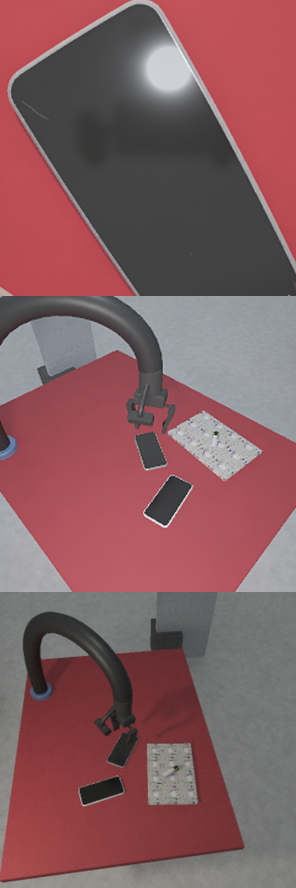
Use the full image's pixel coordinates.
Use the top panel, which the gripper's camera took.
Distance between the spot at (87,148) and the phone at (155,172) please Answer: 3 cm
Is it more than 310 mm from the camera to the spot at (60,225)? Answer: No
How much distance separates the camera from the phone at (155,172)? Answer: 17 cm
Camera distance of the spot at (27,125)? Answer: 17 cm
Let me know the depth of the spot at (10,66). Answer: 18 cm
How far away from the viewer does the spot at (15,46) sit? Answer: 17 cm
